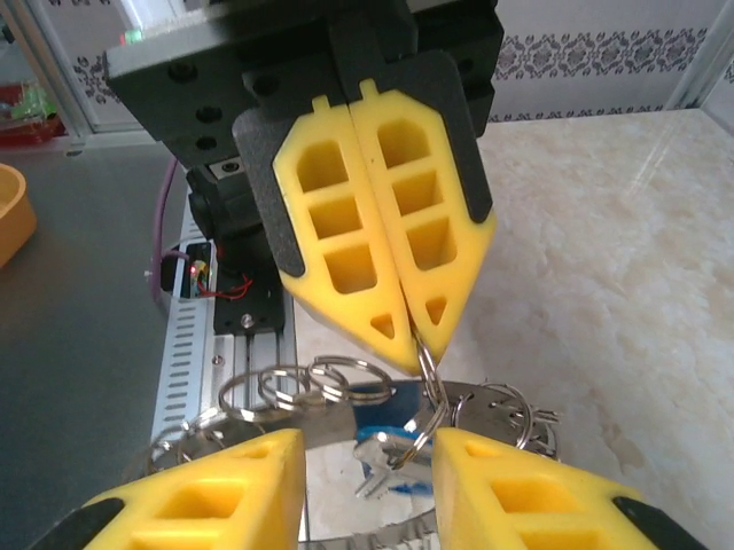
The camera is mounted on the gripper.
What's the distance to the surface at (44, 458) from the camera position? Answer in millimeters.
around 374 millimeters
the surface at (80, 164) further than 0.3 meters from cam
yes
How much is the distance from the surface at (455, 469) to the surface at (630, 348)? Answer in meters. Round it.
around 0.46 meters
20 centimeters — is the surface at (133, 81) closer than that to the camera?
yes
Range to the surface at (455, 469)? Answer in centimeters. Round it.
around 7 centimeters
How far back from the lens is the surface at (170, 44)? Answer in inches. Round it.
around 4 inches
